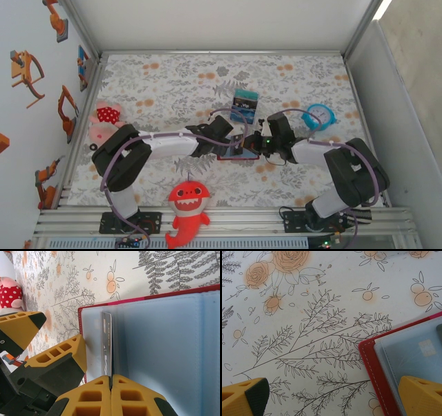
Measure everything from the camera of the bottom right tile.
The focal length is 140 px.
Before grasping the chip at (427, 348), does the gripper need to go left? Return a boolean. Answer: false
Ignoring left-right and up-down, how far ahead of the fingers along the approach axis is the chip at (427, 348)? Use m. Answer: 0.013 m
